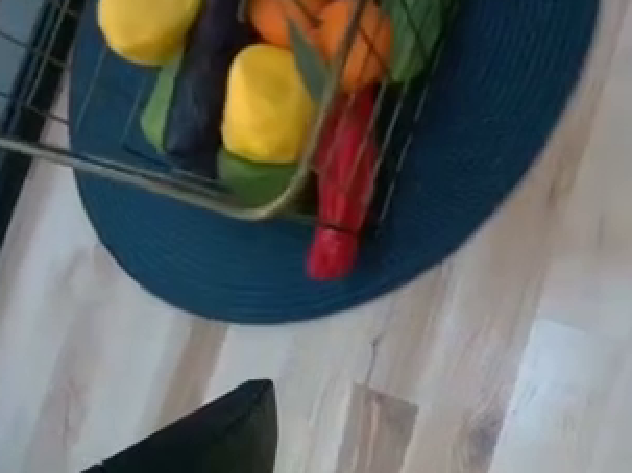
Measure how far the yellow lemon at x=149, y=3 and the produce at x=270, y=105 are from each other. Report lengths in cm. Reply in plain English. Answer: Straight-line distance, the yellow lemon at x=149, y=3 to the produce at x=270, y=105: 10.5 cm.
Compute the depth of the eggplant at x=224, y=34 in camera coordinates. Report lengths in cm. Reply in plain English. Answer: The depth of the eggplant at x=224, y=34 is 36.9 cm.
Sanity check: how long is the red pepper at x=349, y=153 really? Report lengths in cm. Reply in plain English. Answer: A ruler laid along the red pepper at x=349, y=153 would read about 9.2 cm.
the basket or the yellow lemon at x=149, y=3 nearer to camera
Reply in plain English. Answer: Comparing the basket and the yellow lemon at x=149, y=3, the smaller distance from the camera belongs to the yellow lemon.
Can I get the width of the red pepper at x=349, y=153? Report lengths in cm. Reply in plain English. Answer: The breadth of the red pepper at x=349, y=153 is about 2.7 cm.
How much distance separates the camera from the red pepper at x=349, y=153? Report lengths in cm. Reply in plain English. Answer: The distance between the lens and the red pepper at x=349, y=153 is 34.5 cm.
